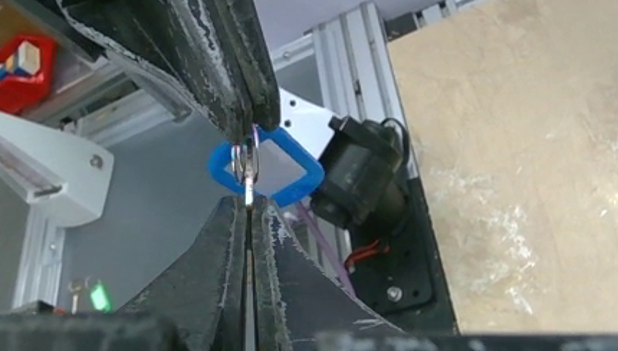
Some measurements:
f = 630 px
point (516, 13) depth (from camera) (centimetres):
69
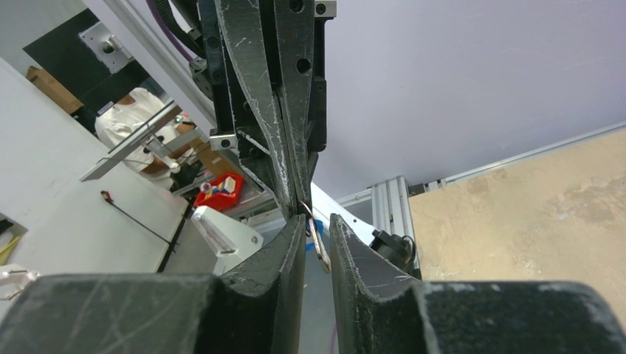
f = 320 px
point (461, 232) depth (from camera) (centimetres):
63
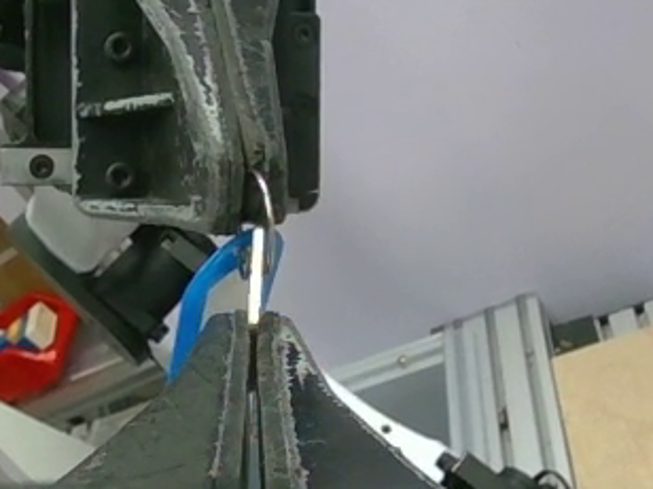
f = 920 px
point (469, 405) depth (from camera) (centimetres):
77
